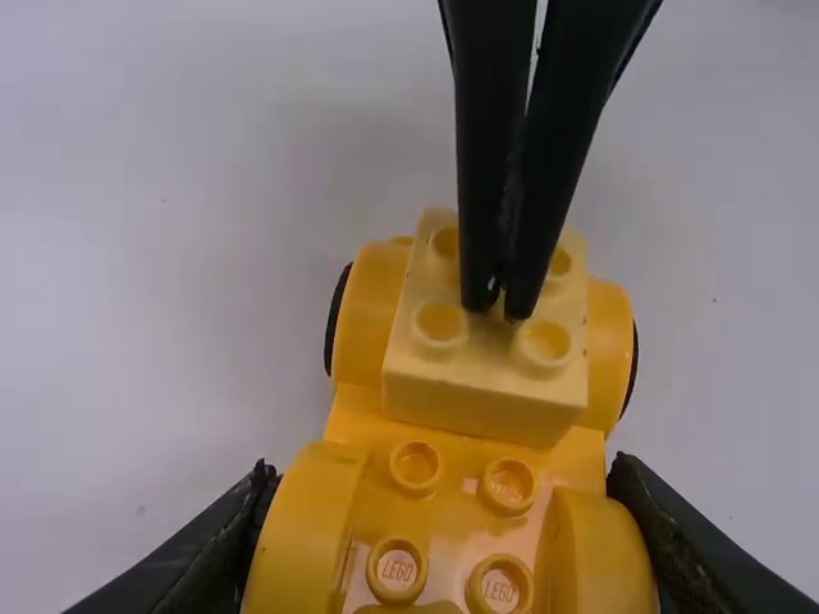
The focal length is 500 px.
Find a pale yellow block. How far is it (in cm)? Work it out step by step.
Position in the image: (485, 397)
Endpoints: (396, 312), (586, 347)
Size in the image = sqrt((586 - 396)^2 + (347 - 312)^2) = 193 px
Actual size ≈ 3.2 cm
Distance from the camera = focal length * actual size / size in the image = 500 * 3.2 / 193 = 8.3 cm
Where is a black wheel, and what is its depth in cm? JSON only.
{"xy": [332, 335], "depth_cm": 10.2}
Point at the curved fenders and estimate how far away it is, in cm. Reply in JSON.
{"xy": [309, 518], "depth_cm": 6.9}
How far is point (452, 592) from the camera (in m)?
0.08
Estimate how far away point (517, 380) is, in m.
0.08
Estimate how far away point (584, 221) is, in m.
0.15
